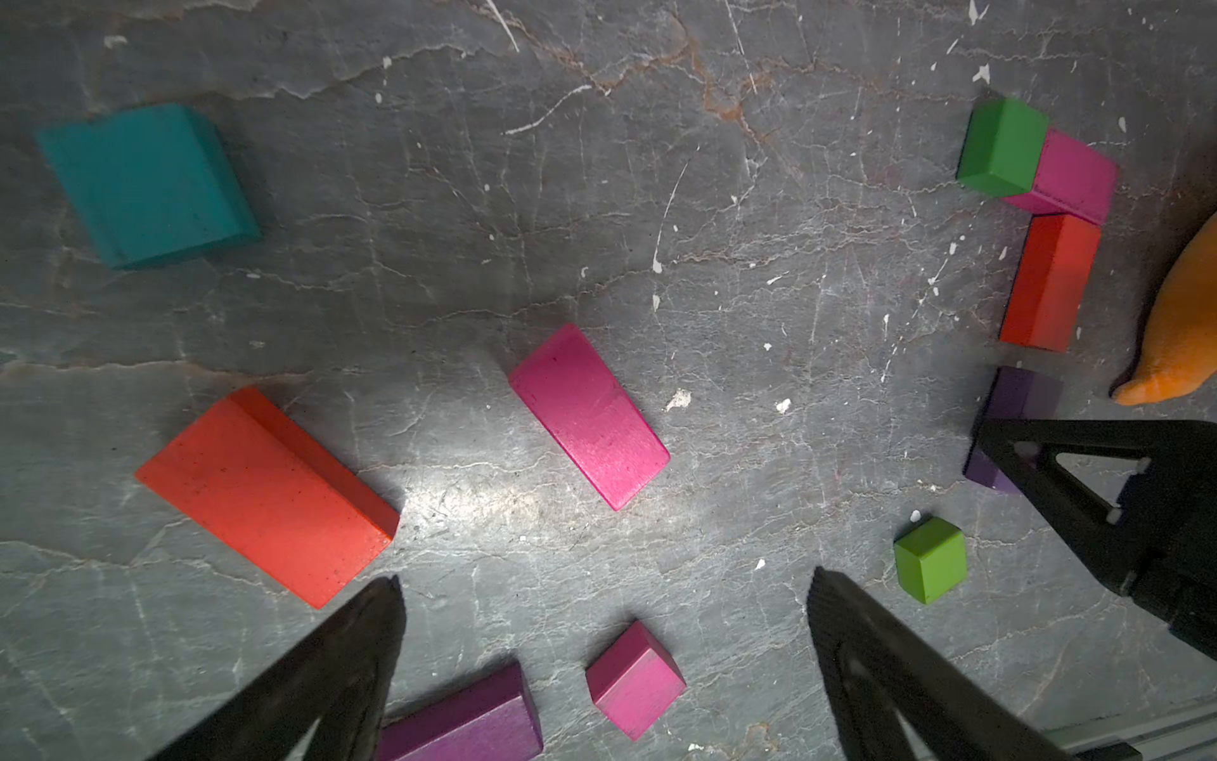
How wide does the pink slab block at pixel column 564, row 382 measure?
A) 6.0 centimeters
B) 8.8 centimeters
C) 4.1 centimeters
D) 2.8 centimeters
D)
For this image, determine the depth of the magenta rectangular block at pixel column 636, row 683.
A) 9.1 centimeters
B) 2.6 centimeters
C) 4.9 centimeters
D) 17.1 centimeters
D)
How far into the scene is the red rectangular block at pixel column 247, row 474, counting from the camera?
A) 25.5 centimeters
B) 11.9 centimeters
B)
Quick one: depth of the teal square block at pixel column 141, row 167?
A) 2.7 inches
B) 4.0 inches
B)
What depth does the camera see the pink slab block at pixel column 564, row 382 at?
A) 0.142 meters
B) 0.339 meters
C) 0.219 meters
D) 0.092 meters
A)
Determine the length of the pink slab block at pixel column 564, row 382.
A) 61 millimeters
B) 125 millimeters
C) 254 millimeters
A)
